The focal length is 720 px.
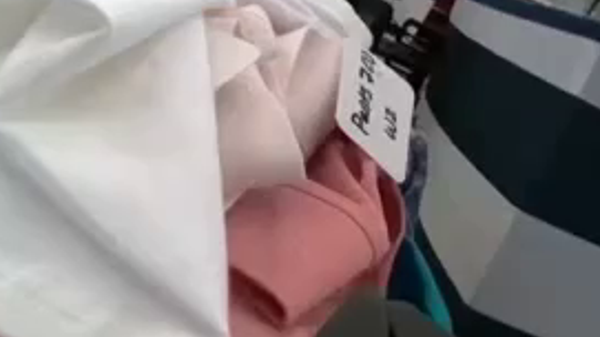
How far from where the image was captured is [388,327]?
0.304 feet

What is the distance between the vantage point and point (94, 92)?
135mm

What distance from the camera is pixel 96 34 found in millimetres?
133

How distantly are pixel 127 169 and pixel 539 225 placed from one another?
0.972ft

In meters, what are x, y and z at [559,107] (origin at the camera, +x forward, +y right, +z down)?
(0.367, 0.131, -0.030)

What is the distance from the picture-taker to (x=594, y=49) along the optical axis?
13.80 inches

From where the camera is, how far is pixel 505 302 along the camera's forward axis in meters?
0.396

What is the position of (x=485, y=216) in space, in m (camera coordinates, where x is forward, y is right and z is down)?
(0.407, 0.106, 0.027)

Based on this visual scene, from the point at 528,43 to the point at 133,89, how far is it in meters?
0.322

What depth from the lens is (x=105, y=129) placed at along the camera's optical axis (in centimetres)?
13.3

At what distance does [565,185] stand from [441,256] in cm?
10.6

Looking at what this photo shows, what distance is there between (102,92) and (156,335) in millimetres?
46

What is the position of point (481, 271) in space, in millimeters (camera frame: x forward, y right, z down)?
(396, 101, 57)

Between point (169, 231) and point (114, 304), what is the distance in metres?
0.016

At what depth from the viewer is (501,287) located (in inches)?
15.49

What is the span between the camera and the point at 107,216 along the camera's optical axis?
0.125 m

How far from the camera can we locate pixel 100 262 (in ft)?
0.411
